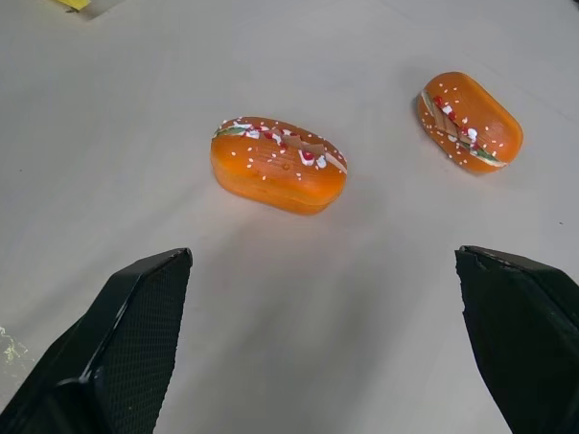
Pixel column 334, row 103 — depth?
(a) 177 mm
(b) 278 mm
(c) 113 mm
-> b
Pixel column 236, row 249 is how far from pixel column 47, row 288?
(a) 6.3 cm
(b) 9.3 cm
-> b
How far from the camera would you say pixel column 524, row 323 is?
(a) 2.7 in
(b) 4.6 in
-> a
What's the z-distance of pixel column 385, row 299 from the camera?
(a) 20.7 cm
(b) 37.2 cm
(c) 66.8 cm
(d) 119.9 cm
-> a
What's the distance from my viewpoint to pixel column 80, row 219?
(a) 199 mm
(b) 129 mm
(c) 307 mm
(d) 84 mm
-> a
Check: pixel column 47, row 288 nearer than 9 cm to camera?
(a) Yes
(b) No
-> b
